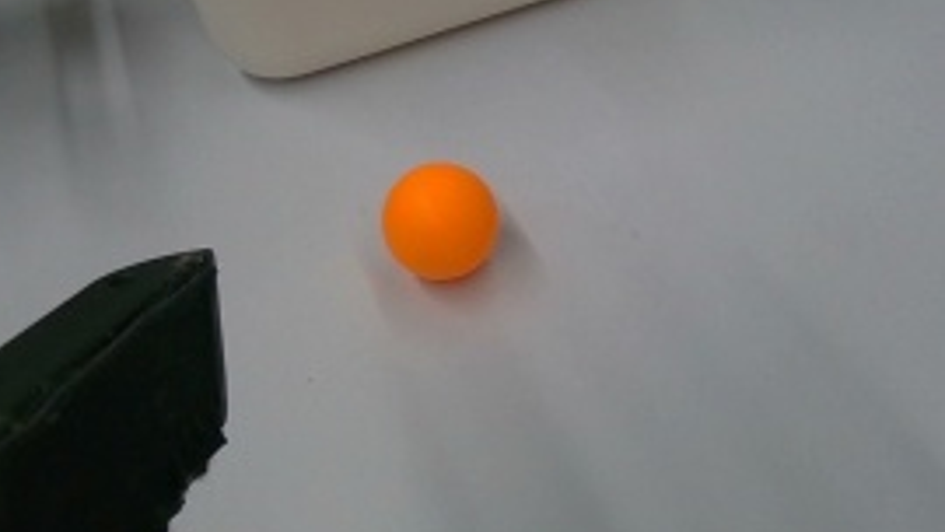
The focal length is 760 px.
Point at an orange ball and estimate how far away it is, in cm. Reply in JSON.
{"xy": [442, 222], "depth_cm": 24.7}
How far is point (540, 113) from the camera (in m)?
0.328
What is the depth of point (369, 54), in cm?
35.5
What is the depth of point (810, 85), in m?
0.331
